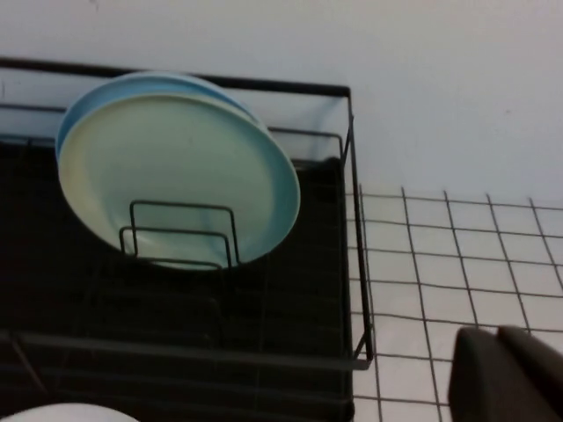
(1) Please tell me the depth of point <560, 32> as seen from the camera.
Solution: 18.3 in.
(2) Point <131, 369> or point <316, 277>: which one is nearer the camera?
Solution: Point <131, 369>.
(3) How far off is point <131, 369> from point <316, 277>?
Solution: 7.4 in.
(4) What distance separates point <29, 32> from the camera?
Solution: 19.3 in.
(5) Checking: how far is point <425, 207> from my camera right now?
Solution: 23.7 in.
(6) Distance of point <540, 287> from the lens?
Solution: 21.3 in.
